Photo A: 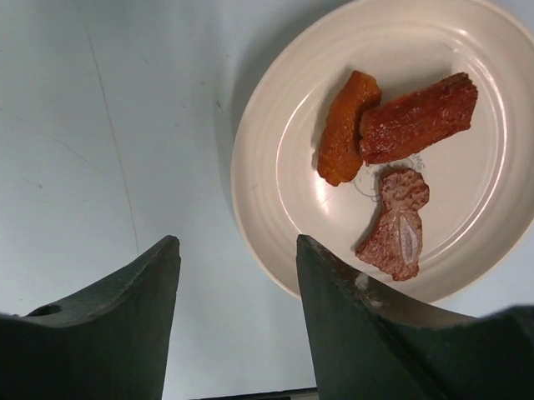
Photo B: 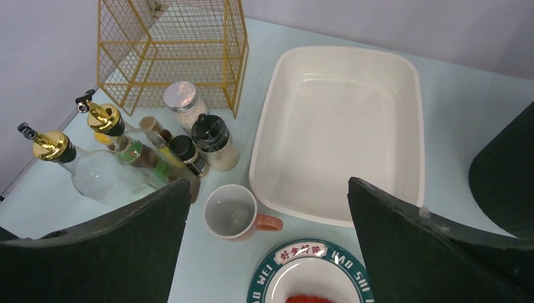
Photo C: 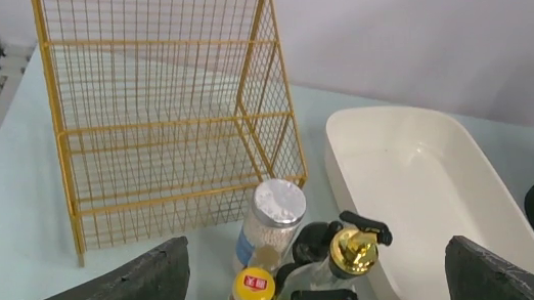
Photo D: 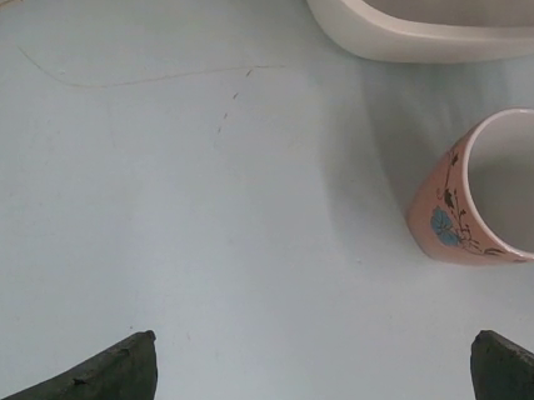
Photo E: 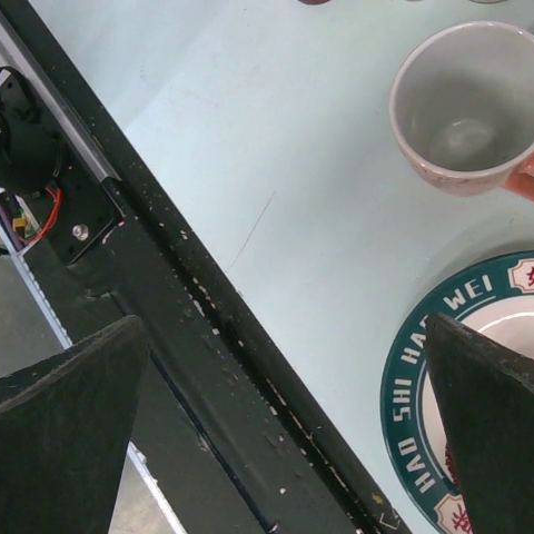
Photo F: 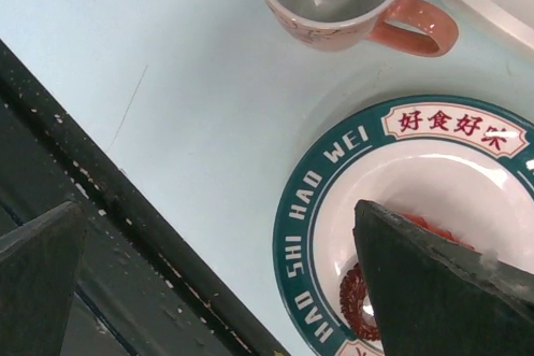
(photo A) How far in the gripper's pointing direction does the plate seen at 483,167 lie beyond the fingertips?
About 3.4 in.

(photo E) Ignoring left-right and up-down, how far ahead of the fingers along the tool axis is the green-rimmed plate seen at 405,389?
About 2.3 in.

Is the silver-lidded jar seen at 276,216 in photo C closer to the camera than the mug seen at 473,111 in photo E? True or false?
False.

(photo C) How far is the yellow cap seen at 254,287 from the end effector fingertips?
About 8.6 in.

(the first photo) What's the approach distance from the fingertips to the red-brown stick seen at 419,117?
About 3.1 in.

